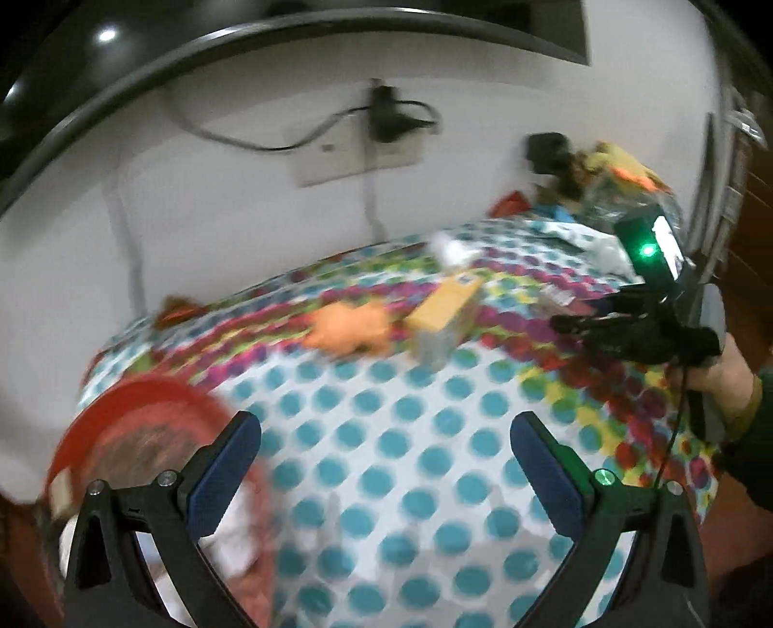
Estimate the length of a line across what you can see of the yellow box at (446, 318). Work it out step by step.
True span: about 9.1 cm
Endpoints: (412, 354), (482, 282)
Span in the image = sqrt((482 - 412)^2 + (354 - 282)^2) = 100 px
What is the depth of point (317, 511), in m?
0.174
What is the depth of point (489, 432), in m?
0.206
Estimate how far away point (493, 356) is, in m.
0.259
